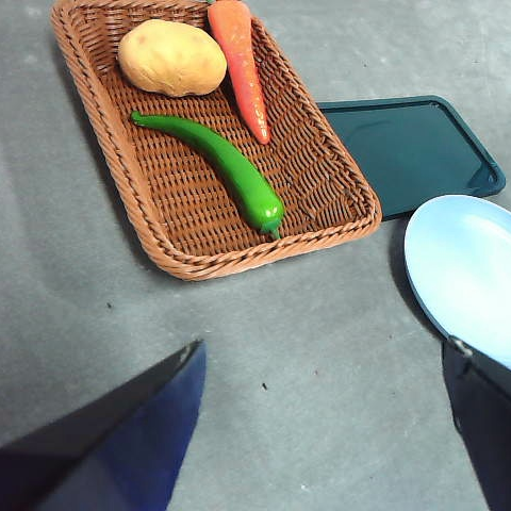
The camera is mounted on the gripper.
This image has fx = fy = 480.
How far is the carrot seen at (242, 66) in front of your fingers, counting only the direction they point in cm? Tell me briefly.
I'd say 37.3 centimeters.
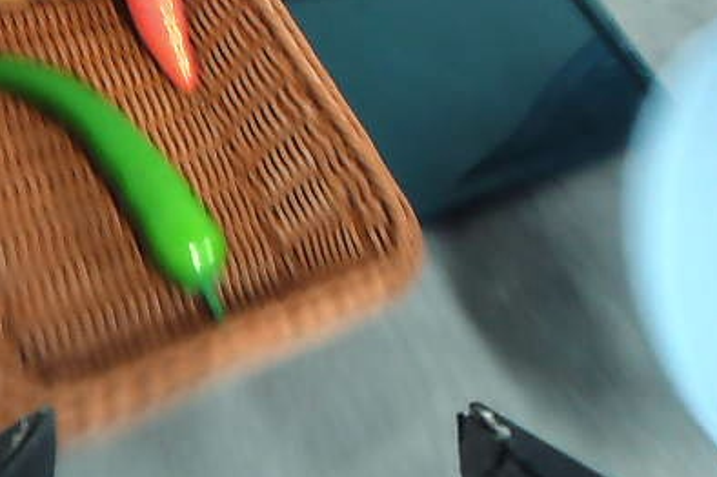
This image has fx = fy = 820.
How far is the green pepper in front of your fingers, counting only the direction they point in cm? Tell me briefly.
I'd say 23.5 centimeters.
